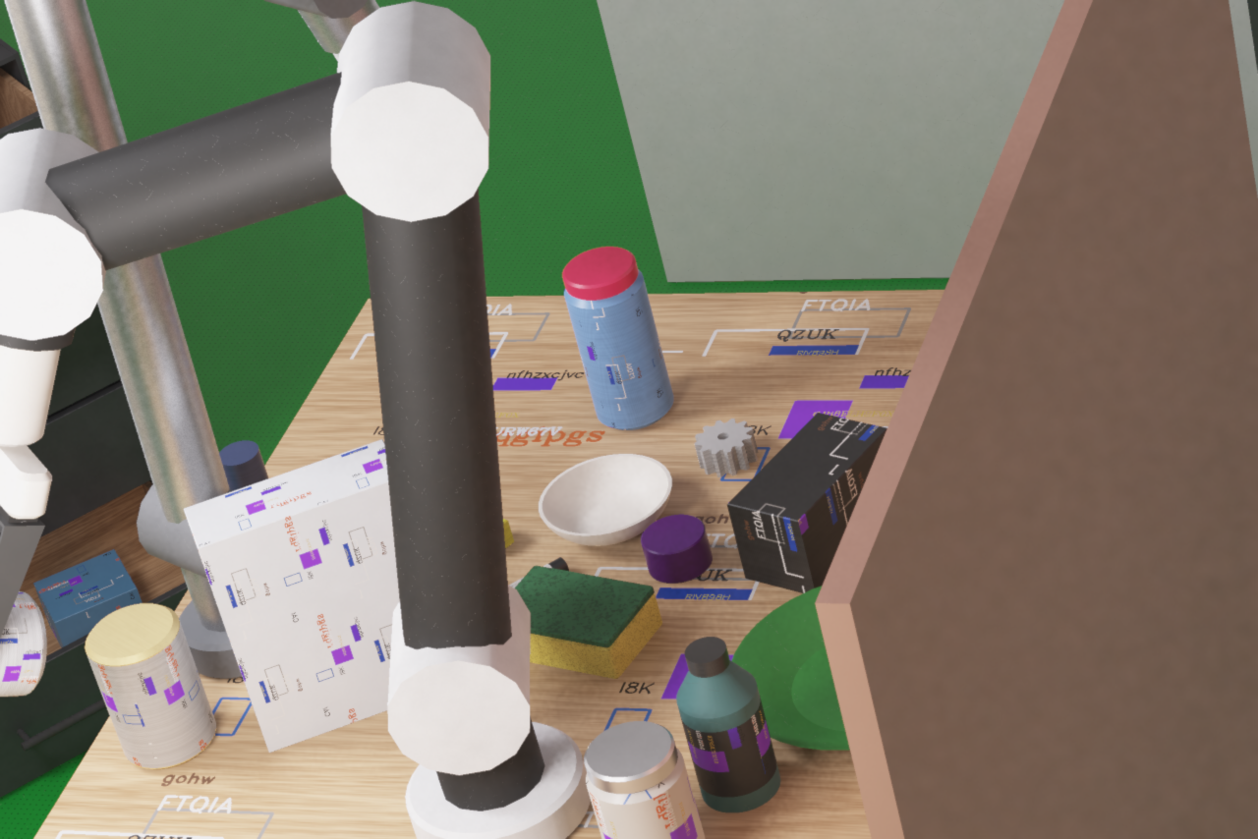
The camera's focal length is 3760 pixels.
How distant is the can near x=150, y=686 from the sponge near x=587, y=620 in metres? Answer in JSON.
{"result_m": 0.33}
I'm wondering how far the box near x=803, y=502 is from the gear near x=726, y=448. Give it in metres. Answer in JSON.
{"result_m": 0.19}
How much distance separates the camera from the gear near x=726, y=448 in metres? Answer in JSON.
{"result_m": 3.03}
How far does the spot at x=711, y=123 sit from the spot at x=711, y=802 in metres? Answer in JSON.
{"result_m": 2.21}
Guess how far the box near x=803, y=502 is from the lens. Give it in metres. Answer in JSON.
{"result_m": 2.85}
